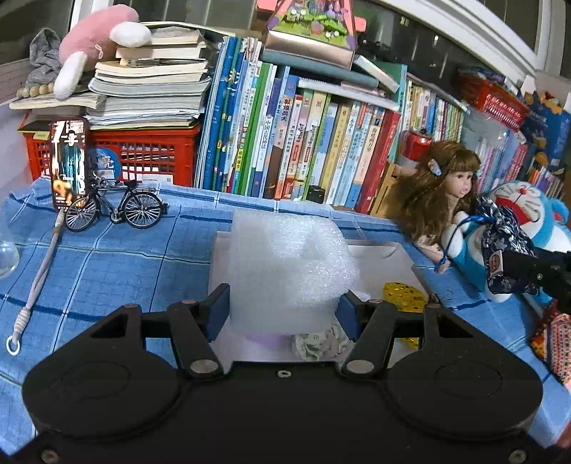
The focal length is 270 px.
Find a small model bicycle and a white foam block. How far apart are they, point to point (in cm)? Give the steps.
Small model bicycle: at (139, 208), depth ≈ 37.9 cm
White foam block: at (292, 266), depth ≈ 12.0 cm
Difference across the image ≈ 23.6 cm
Depth difference = 37.9 - 12.0 = 25.9 cm
Distance = sqrt(difference across the image^2 + depth difference^2) = sqrt(23.6^2 + 25.9^2) = 35.0 cm
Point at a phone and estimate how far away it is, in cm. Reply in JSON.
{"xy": [68, 134], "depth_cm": 30.2}
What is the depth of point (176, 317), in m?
0.086
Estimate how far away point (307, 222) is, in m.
0.150
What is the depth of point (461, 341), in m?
0.061
